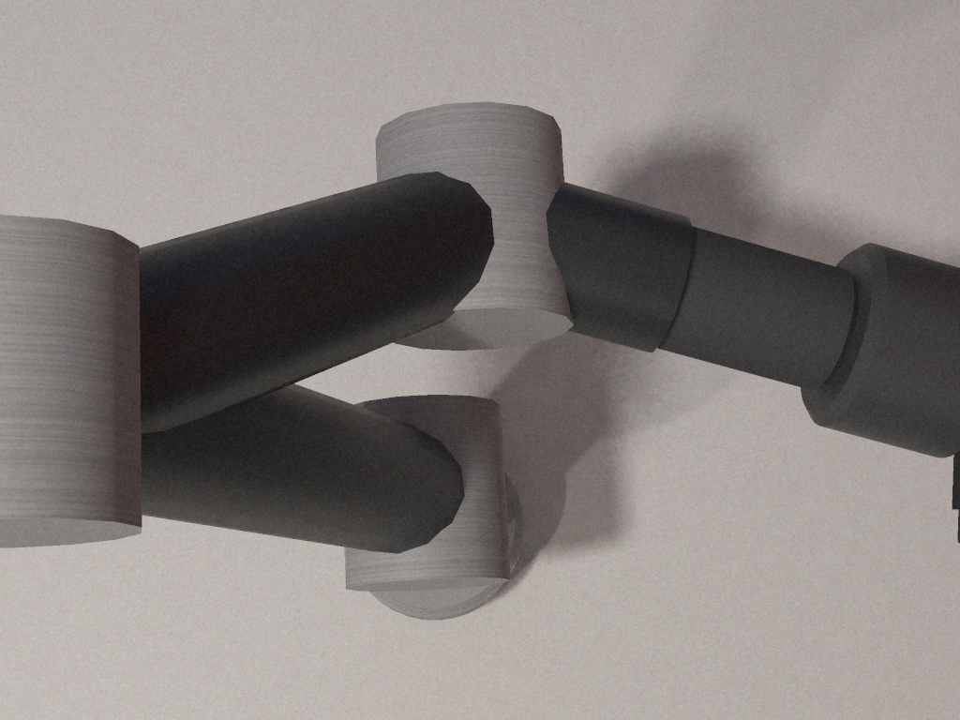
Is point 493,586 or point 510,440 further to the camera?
point 510,440

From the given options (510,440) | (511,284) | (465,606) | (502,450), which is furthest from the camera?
(510,440)

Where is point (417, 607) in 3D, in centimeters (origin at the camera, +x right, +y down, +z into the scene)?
(-2.8, 11.2, 73.7)

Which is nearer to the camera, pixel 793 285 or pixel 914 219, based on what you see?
pixel 793 285

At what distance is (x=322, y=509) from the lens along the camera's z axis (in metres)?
0.51

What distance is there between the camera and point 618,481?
0.78 m

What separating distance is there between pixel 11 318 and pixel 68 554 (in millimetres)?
435

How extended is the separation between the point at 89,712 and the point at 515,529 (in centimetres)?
21.9

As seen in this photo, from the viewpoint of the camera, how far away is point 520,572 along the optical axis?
2.541ft

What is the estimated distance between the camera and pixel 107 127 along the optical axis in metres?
0.82

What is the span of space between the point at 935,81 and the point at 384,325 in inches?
17.74

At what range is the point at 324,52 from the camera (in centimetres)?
82.8

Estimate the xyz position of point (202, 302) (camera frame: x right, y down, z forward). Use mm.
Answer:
(-71, -15, 414)

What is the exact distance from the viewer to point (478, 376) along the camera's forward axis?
0.79m

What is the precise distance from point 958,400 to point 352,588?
9.36 inches

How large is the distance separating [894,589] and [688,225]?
0.30m

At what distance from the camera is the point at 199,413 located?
1.387 feet

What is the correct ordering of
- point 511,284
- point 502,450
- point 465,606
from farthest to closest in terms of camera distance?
1. point 465,606
2. point 502,450
3. point 511,284

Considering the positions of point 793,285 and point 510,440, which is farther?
point 510,440

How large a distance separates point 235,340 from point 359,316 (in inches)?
2.10

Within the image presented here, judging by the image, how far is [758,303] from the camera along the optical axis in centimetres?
54.4

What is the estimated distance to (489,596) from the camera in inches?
29.19

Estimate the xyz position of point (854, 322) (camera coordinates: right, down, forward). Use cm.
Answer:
(12.7, -1.3, 55.1)
